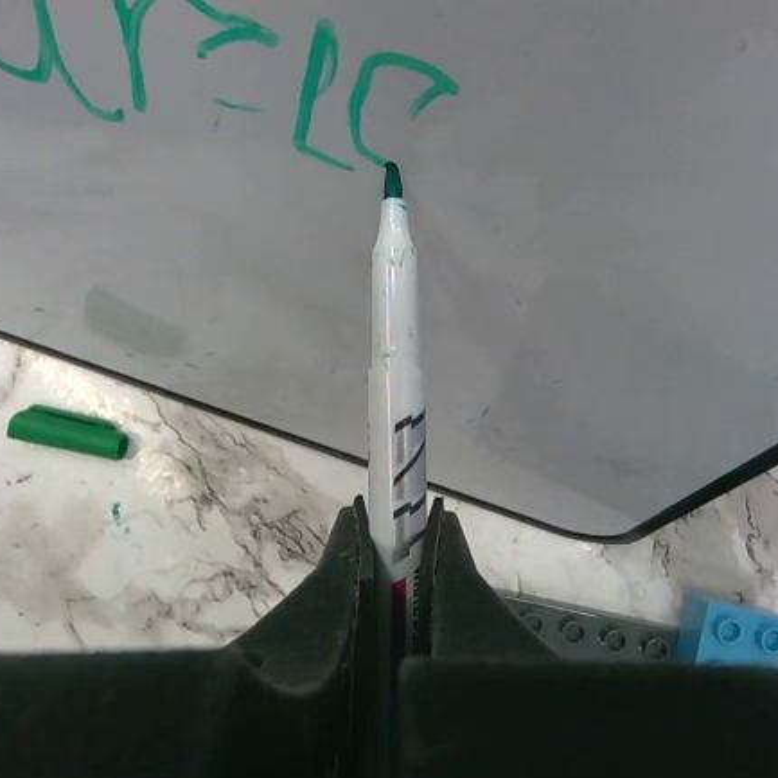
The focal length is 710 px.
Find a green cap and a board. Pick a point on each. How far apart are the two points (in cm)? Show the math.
Green cap: at (47, 426), depth ≈ 26.2 cm
Board: at (703, 220), depth ≈ 11.5 cm
Gap in the image plane ≈ 19.2 cm
Depth gap = 26.2 − 11.5 = 14.7 cm
Distance = √(gap in the image plane² + depth gap²) = √(19.2² + 14.7²) = 24.2 cm
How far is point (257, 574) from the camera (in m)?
0.27
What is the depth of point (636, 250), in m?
0.12
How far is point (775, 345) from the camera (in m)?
0.14
